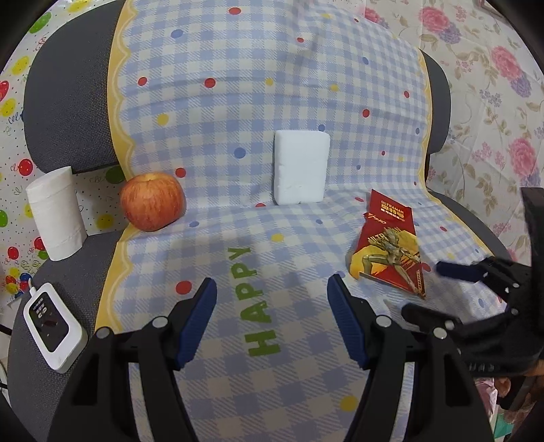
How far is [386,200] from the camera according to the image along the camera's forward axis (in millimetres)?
290

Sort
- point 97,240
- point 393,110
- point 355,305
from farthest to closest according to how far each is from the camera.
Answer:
point 393,110, point 97,240, point 355,305

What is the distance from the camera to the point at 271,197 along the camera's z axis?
11.84 inches

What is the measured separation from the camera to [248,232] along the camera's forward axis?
22.7 cm

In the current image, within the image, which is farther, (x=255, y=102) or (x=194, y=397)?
(x=255, y=102)

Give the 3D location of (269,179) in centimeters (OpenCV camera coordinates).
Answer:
(-0.2, -7.0, 28.7)

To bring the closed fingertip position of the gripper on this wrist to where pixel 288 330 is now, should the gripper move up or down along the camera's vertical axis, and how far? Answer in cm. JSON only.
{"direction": "down", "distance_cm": 4.0}

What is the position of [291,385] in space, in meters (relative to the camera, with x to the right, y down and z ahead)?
(0.014, 0.103, 0.110)

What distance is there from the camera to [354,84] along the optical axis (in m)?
0.248

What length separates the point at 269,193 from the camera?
29.8 centimetres

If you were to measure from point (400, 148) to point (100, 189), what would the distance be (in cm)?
61.7

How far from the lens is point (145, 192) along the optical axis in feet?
0.646

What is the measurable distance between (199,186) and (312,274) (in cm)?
19.0

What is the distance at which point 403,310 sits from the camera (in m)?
0.138

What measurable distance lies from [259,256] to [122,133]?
0.723 ft

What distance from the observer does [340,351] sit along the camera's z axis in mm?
126

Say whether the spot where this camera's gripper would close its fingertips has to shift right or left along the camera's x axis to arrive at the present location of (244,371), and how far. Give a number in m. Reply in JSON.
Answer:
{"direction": "left", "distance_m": 0.018}

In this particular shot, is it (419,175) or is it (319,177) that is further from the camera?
(419,175)

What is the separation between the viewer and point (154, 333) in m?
0.065

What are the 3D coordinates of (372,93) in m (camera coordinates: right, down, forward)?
(0.167, -0.224, 0.263)

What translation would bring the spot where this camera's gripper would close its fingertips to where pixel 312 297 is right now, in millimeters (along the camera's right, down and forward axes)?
(34, 21, 32)

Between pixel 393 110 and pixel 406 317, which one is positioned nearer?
pixel 406 317

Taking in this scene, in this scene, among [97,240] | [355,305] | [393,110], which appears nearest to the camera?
[355,305]

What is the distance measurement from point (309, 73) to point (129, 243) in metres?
0.320

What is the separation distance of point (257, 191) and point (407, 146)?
1.059 ft

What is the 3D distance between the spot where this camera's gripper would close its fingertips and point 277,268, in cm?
5.6
